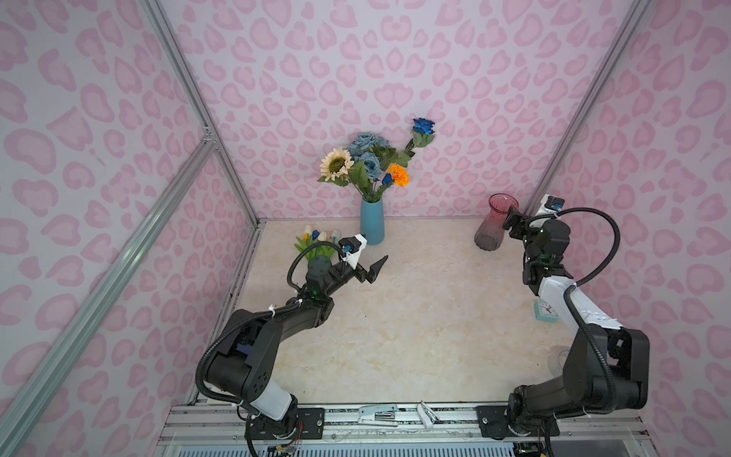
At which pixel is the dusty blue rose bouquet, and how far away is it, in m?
(374, 163), 0.888 m
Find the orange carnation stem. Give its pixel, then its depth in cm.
(400, 177), 86.9 cm
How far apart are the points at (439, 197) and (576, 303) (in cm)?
73.4
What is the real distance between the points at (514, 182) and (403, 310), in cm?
68.1
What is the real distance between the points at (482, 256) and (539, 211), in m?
0.402
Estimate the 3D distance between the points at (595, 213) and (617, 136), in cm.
35.3
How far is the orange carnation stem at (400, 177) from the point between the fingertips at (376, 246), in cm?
22.8
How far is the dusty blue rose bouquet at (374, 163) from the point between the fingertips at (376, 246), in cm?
26.7
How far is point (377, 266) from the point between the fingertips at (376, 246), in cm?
8.3
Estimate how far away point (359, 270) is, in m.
0.744
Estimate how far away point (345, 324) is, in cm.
93.1
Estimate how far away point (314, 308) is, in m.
0.650
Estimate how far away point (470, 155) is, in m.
1.042
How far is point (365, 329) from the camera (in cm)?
91.8
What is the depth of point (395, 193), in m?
1.169
